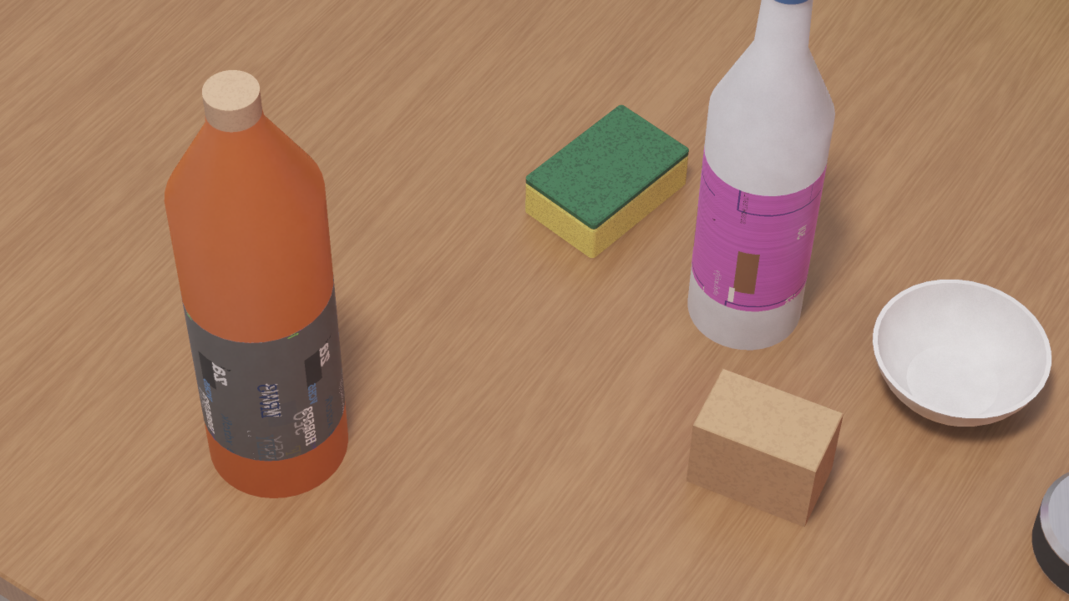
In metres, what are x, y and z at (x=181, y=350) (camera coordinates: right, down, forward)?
(-0.232, 0.033, 1.378)

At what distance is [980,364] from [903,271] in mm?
93

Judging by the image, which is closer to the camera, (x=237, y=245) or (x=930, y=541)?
(x=237, y=245)

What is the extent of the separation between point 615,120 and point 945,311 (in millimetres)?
266

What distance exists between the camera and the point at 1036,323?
1350 mm

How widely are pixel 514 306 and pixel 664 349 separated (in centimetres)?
10.5

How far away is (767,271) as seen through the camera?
1.323 metres

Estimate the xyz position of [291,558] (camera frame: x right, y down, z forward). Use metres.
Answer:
(-0.147, 0.157, 1.276)

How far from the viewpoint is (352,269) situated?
1424mm

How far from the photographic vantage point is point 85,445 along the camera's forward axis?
1.328m

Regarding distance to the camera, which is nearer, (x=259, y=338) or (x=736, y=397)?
(x=259, y=338)

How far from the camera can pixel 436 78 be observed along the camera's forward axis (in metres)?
1.543

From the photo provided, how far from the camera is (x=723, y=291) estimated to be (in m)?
1.347

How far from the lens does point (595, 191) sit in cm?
142.4

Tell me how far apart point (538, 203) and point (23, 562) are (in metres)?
0.419

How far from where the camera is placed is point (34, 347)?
1.378m
